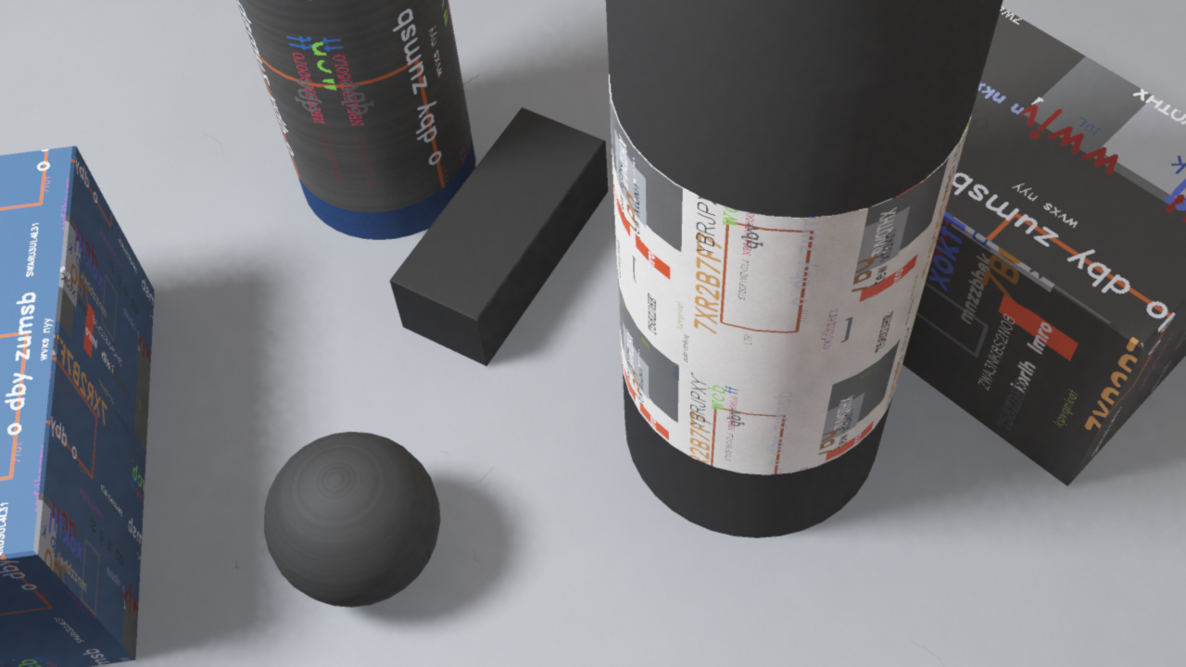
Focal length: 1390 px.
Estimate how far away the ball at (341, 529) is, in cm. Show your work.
Physical size ≈ 4.6 cm
Opposite edges: (289, 582), (414, 456)
Size in the image = √((414 − 289)² + (582 − 456)²) = 177 px
Distance = focal length × physical size ÷ size in the image = 1390 × 4.6 ÷ 177 = 36.1 cm
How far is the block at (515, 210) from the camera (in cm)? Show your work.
Physical size ≈ 8.2 cm
Opposite edges: (427, 338), (573, 128)
Size in the image = √((573 − 427)² + (338 − 128)²) = 256 px
Distance = focal length × physical size ÷ size in the image = 1390 × 8.2 ÷ 256 = 44.5 cm
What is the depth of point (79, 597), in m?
0.347
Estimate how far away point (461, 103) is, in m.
0.443
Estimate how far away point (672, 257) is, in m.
0.299
